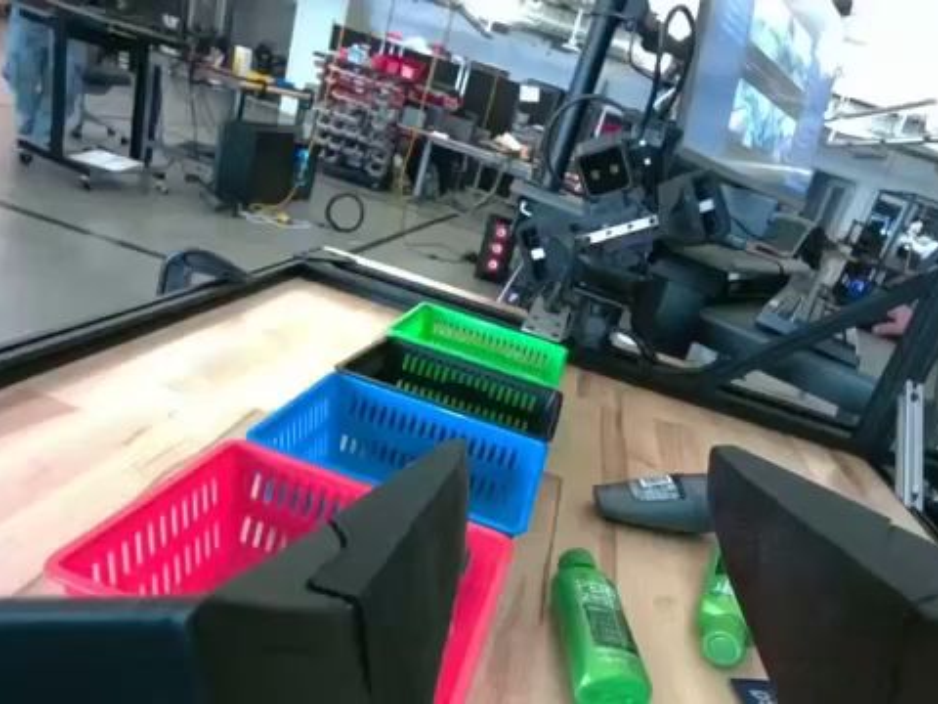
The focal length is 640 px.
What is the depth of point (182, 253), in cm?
67.5
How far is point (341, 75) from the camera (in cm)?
398.0
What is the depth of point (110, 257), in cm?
268.0
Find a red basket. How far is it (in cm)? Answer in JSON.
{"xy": [204, 527], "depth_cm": 31.8}
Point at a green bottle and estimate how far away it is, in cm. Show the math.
Location: (602, 656)
Opposite edges: (561, 638), (626, 621)
Size in pixels = √((626 − 561)² + (638 − 621)²) = 67 px
Real size ≈ 3.5 cm
Depth = focal length × real size / size in pixels = 640 × 3.5 / 67 = 33.4 cm
